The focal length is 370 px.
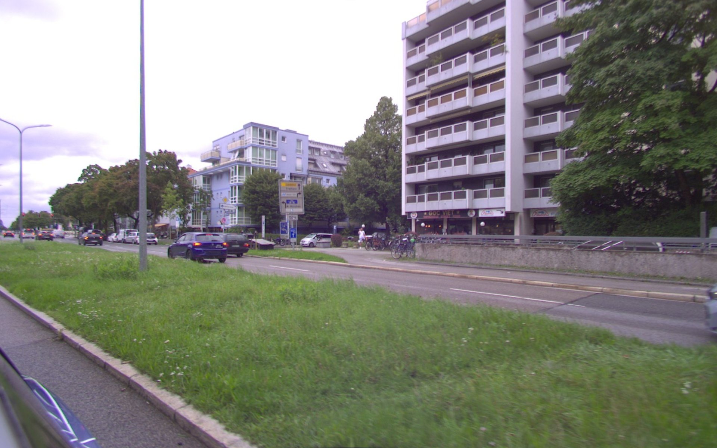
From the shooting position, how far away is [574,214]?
1946cm

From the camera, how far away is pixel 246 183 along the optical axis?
51.3m

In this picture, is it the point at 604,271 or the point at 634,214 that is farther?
the point at 634,214

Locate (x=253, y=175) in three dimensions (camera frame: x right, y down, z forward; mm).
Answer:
(-13353, -6196, 49902)

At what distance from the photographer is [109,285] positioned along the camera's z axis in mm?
8710

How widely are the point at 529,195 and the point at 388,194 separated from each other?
53.1ft

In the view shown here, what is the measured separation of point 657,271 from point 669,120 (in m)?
7.27

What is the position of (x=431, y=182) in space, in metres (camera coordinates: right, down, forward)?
(7.53, -3.72, 35.55)

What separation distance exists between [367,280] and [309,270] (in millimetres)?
4792

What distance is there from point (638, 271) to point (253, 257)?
19.6 m

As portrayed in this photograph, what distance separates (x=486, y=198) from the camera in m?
30.6

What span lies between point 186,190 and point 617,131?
53473 millimetres

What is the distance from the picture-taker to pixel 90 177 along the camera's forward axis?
7935 cm

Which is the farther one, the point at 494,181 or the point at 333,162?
the point at 333,162

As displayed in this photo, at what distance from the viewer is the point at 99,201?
5607 centimetres

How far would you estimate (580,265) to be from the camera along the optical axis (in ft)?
40.9

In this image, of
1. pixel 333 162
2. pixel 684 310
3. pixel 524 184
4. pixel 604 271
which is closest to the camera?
pixel 684 310

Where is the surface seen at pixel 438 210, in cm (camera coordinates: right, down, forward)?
(756, -104, 3307)

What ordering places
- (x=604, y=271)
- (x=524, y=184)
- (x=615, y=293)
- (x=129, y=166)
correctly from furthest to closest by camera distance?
(x=129, y=166), (x=524, y=184), (x=604, y=271), (x=615, y=293)

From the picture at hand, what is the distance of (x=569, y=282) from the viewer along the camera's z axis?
10940 millimetres

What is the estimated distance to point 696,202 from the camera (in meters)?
17.1

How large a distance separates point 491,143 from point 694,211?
55.1 feet

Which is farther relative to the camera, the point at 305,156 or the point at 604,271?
the point at 305,156
